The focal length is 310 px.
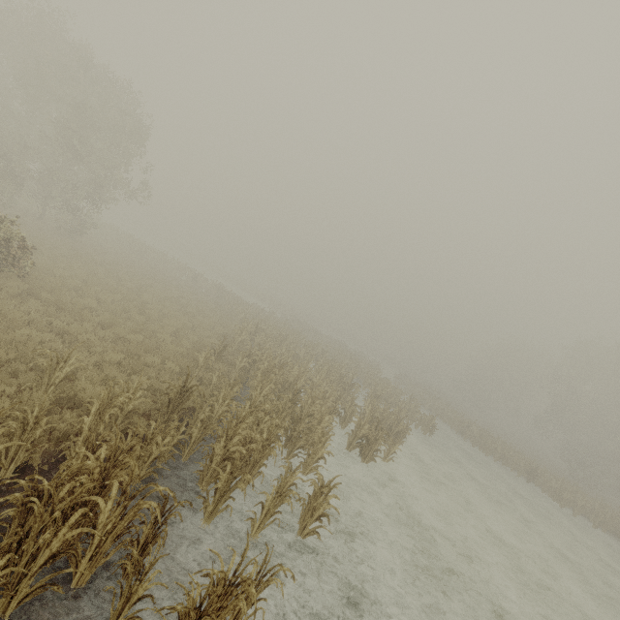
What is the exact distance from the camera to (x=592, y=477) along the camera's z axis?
33.5 meters

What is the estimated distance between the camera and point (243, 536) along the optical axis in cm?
658

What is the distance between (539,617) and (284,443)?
30.6ft

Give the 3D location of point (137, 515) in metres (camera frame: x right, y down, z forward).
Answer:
(-2.52, 3.00, 4.52)

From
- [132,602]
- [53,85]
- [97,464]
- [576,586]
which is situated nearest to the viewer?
[132,602]

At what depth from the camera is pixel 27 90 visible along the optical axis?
20.2 meters

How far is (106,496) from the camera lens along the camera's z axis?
14.8 feet

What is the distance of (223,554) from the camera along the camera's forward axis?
19.5 ft

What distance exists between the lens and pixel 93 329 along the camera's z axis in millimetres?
11359

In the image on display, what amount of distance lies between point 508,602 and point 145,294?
20837 mm

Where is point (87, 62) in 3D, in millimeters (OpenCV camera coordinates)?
(-14758, -16430, 20578)

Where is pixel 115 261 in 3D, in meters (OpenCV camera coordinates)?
(-14.93, -3.76, 23.83)

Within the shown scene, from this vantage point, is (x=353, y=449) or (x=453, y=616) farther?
(x=353, y=449)

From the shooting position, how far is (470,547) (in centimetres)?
1135

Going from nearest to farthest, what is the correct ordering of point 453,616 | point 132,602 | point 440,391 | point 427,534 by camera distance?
1. point 132,602
2. point 453,616
3. point 427,534
4. point 440,391

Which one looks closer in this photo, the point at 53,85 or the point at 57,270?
the point at 57,270

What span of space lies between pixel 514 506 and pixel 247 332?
62.2 ft

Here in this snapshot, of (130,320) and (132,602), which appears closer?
(132,602)
